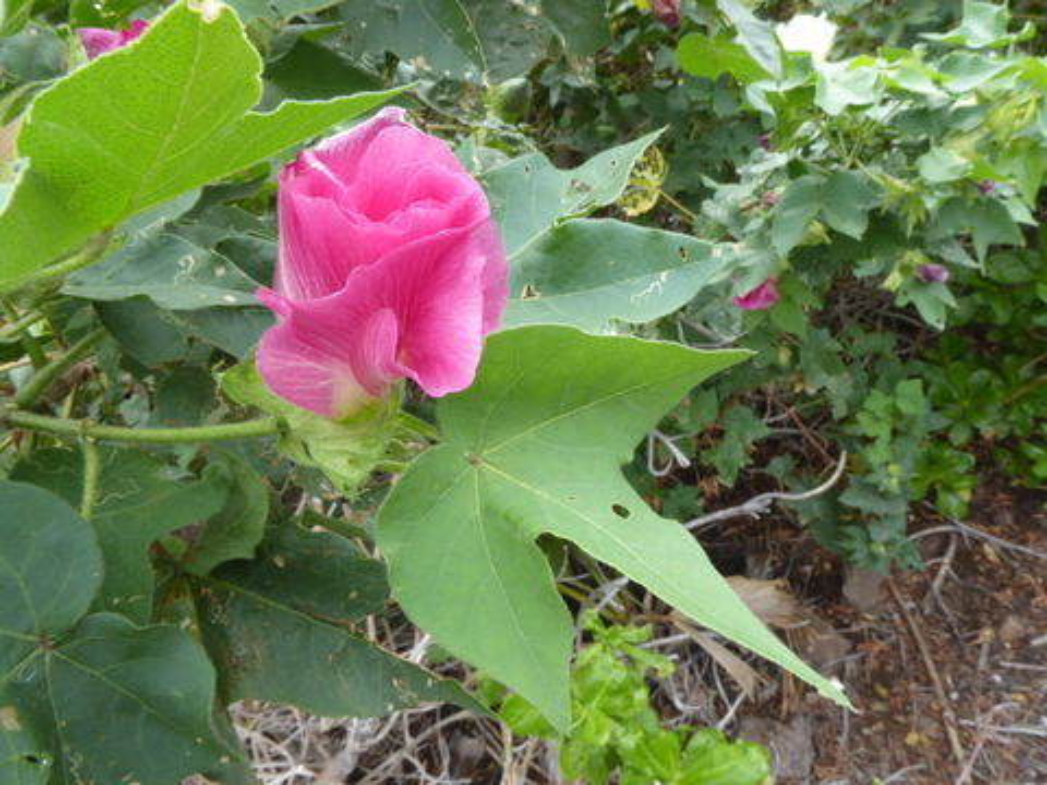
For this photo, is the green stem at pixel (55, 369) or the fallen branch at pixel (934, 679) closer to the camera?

the green stem

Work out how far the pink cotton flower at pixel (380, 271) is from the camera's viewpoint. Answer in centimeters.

32.9 centimeters

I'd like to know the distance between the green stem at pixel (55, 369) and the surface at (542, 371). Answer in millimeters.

157 millimeters

